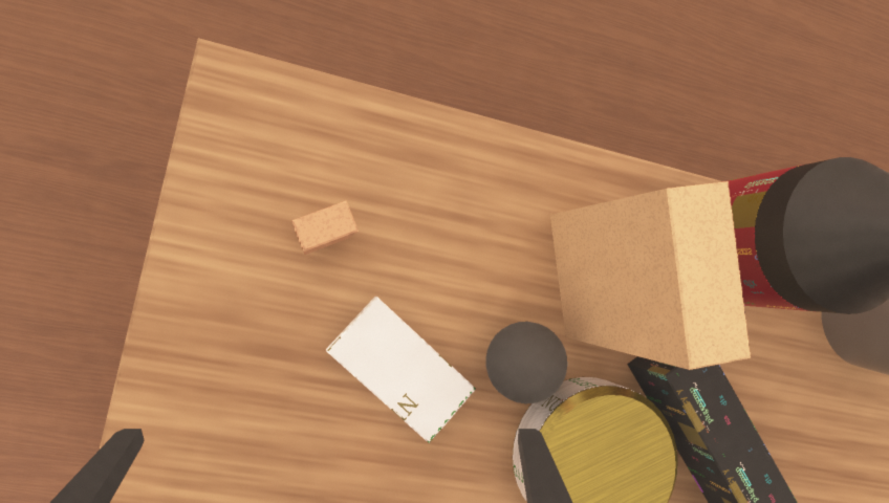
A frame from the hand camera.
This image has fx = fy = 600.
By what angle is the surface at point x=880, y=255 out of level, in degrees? about 58 degrees
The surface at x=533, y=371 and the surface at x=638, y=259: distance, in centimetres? about 7.8 centimeters
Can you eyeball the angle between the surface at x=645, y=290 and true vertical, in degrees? about 0 degrees
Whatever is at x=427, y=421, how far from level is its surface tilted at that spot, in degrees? about 0 degrees
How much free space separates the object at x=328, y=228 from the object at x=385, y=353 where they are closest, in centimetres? about 3.4 centimeters
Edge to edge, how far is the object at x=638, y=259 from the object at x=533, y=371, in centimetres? about 1.2 centimeters
